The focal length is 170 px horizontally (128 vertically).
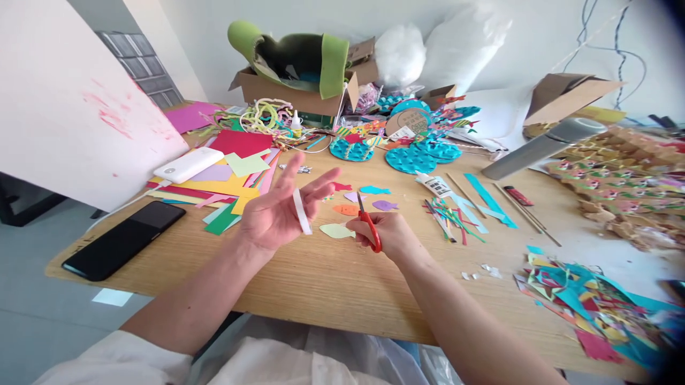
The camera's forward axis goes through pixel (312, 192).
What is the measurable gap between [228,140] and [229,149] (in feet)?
0.159

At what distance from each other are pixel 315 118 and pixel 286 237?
64.2cm

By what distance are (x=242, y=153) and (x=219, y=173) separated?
10.9cm

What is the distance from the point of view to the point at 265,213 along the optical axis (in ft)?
0.613

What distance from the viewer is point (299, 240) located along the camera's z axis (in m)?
0.323

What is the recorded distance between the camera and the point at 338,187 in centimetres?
42.3

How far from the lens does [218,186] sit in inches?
15.22

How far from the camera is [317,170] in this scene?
47.2 centimetres

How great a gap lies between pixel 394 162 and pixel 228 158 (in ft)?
1.573

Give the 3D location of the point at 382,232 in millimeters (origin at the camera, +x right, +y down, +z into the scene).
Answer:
(95, 73, 228)

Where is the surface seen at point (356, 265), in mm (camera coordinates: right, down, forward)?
(77, 170, 292)

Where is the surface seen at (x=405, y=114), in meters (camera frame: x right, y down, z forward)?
(0.322, -0.355, 0.583)

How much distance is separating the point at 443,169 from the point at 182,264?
0.695 metres

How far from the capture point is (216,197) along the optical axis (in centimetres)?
36.6

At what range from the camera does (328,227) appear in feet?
1.117

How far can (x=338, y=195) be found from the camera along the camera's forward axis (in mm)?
403

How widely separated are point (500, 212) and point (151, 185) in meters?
0.817

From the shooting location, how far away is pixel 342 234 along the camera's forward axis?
0.333 meters
